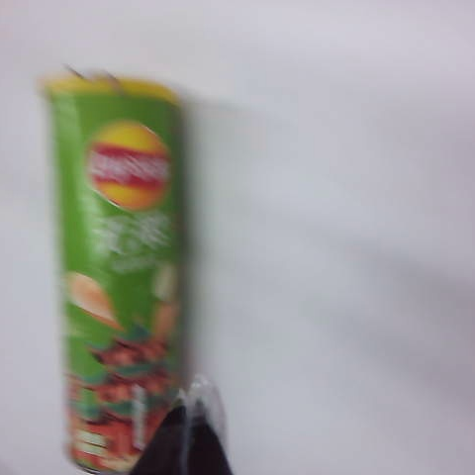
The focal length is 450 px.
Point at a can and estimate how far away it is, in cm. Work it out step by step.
Location: (116, 128)
Endpoints: (61, 275), (179, 267)
Size in the image = √((179 - 61)² + (275 - 267)²) = 118 px
Actual size ≈ 6.3 cm
Distance from the camera = focal length · actual size / size in the image = 450 · 6.3 / 118 = 24.0 cm
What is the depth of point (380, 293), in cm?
24.1
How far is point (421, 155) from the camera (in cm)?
22.4
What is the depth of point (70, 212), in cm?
22.8
